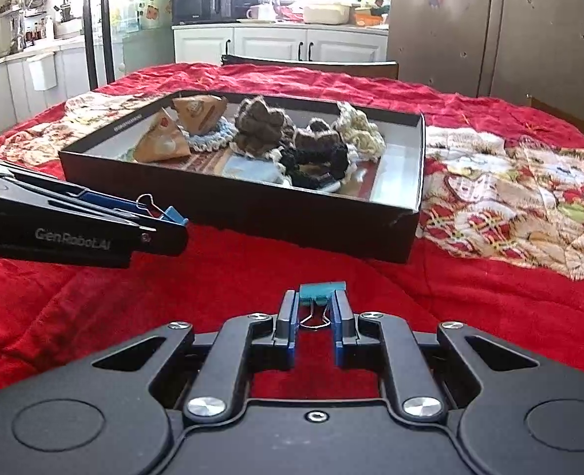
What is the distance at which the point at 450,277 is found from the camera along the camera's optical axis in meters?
0.220

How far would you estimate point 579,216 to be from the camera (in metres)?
0.276

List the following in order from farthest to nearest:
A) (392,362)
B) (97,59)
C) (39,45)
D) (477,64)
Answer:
(39,45) → (97,59) → (477,64) → (392,362)

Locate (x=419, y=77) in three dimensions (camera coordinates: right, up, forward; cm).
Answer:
(50.7, 64.0, 131.7)

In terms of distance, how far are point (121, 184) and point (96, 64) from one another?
1952 mm

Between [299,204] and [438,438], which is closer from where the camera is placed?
[438,438]

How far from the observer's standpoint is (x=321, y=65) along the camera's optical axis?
0.837m

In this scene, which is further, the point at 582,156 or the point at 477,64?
the point at 477,64

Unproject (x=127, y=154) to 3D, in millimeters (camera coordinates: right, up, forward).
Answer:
(-180, 87, 363)

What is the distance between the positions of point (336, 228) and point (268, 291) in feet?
0.194

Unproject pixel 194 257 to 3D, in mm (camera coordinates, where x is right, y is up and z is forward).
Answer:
(-65, -13, 240)

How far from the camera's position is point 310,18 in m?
1.760

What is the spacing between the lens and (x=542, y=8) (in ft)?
3.116

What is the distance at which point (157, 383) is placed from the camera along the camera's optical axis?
0.214ft

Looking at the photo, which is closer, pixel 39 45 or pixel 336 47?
pixel 336 47

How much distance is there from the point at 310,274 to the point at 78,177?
234 mm

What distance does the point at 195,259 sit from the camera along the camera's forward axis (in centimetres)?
23.9

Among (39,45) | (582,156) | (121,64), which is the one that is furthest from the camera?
(39,45)

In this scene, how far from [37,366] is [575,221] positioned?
427 mm

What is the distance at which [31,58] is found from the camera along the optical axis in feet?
7.244

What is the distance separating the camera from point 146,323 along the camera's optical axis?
7.53 inches

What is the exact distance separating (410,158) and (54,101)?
10.443ft

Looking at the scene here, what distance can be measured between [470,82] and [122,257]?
1481mm
